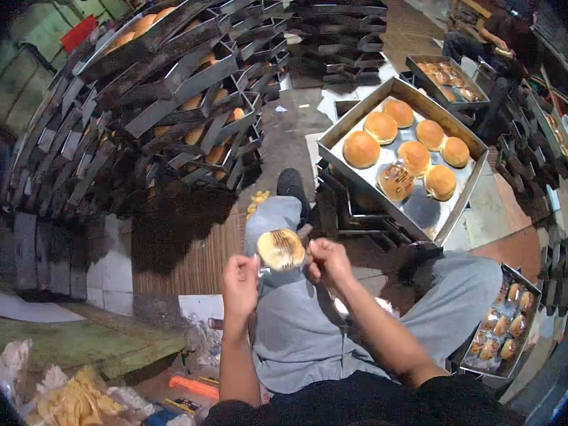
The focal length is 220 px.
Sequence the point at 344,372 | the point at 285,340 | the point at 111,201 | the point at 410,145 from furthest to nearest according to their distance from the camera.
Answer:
1. the point at 111,201
2. the point at 410,145
3. the point at 285,340
4. the point at 344,372

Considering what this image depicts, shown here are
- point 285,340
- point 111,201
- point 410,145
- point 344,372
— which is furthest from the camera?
point 111,201

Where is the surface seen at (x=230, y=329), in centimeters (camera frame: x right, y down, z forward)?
(-9.8, 20.9, 34.6)

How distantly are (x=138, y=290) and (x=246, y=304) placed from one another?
3.596 feet

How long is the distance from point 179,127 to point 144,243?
795 millimetres

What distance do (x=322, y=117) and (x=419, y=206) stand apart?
2.702 feet

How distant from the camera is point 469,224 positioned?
0.85 m

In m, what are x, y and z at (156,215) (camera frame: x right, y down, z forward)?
(-0.743, 0.012, 1.124)

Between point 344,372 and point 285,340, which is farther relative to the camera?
point 285,340

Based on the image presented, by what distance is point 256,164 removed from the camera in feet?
3.64

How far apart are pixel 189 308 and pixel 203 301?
89mm

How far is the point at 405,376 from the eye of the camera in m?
0.28

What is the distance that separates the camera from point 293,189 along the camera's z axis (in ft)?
3.44

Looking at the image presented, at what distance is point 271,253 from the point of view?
0.44m

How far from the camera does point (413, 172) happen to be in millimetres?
517

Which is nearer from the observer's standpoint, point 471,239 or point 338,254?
point 338,254

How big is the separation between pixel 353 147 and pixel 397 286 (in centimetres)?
69.7

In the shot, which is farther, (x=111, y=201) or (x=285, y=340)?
(x=111, y=201)

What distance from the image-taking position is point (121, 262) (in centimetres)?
111.4

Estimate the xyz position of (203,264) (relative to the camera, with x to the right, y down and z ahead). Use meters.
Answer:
(-0.412, 0.263, 1.044)

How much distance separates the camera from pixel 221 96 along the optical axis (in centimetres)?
67.5

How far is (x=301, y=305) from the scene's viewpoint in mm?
472

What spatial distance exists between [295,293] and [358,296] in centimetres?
14.6
